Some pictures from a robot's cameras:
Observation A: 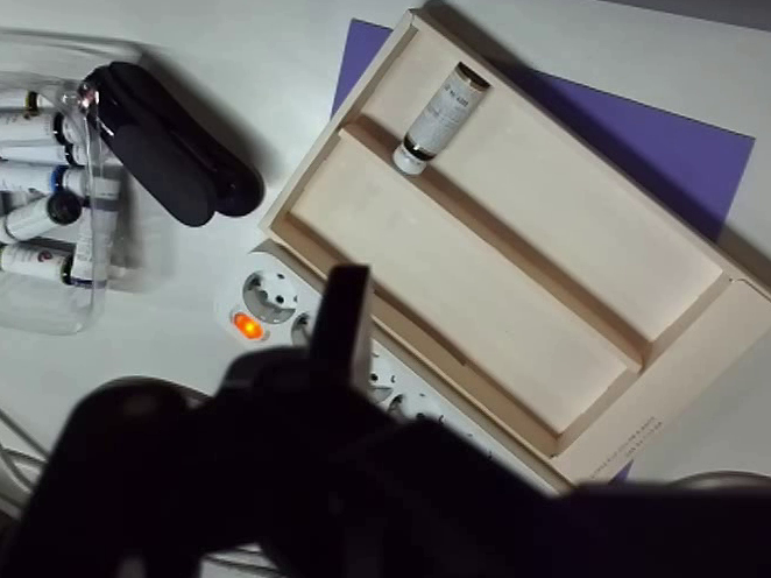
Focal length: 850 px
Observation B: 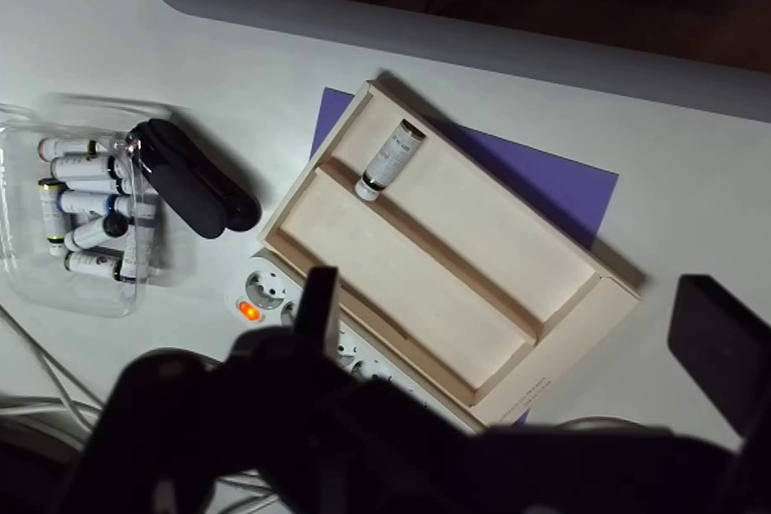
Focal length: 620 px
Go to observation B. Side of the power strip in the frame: left.
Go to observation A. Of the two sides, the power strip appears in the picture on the left.
